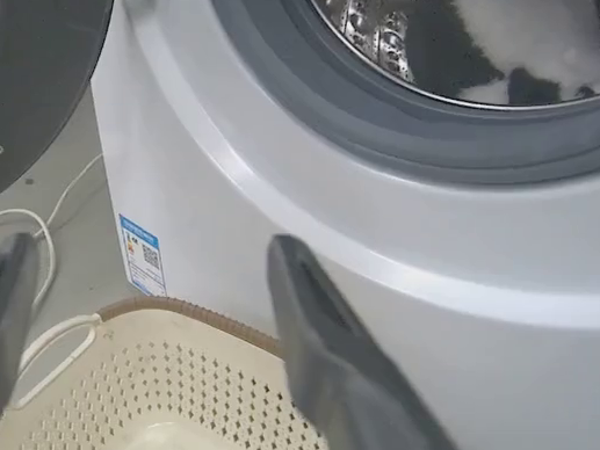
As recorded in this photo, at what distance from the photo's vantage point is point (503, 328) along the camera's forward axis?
0.385 metres

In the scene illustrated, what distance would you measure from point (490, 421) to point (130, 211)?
0.388m

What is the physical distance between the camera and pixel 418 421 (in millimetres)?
74

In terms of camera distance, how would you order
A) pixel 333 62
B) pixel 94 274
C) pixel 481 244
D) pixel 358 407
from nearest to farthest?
pixel 358 407 < pixel 481 244 < pixel 333 62 < pixel 94 274

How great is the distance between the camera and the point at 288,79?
41.6cm

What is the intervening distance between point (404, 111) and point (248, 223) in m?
0.152

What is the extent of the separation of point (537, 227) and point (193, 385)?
33.9cm

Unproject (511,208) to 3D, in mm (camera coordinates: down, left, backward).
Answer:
(-10, -116, -364)

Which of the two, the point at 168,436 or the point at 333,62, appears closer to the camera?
the point at 333,62

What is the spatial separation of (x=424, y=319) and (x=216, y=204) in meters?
0.192

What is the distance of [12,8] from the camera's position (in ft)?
1.206

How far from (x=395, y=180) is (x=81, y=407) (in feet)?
1.119

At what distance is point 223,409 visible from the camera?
55.0 cm

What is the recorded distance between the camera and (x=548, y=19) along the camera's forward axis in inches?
20.62

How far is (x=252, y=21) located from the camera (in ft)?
1.343

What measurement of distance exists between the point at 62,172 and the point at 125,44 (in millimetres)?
579

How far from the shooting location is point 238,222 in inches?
19.49

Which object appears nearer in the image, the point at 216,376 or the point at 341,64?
the point at 341,64

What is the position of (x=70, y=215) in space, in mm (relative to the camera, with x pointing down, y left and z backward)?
(-16, 367, -871)

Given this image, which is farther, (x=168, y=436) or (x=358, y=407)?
(x=168, y=436)

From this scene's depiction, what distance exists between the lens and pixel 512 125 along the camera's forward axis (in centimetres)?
36.0

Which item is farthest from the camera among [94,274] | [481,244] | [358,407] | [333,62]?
[94,274]

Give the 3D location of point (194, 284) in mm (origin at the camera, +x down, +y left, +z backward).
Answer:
(63, 109, -592)
